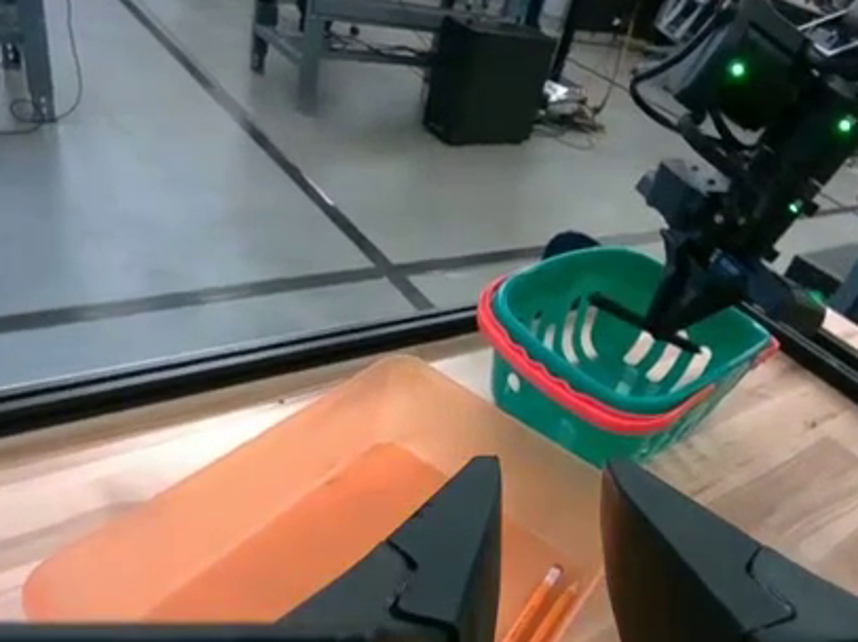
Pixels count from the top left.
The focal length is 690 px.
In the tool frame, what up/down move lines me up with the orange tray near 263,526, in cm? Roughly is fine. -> down by 16
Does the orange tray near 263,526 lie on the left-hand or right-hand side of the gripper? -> left
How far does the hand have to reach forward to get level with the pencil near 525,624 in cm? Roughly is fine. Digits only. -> 22
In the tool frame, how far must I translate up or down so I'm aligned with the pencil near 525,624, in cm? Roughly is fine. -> down by 21
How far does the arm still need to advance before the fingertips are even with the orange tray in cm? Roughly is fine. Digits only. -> 24
